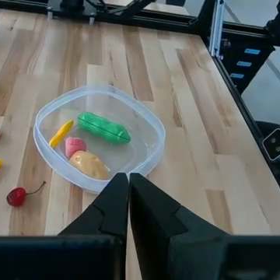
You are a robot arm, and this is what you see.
Would the green pepper at (103,127) remain out ahead of the end effector after it moves 20 cm forward?
1) Yes
2) No
1) Yes
How far is the tan potato at (90,164) from the end of the gripper fingers?
1) 24 cm
2) 46 cm
1) 24 cm
left or right of the gripper, the green pepper at (103,127)?
1) left
2) right
1) left
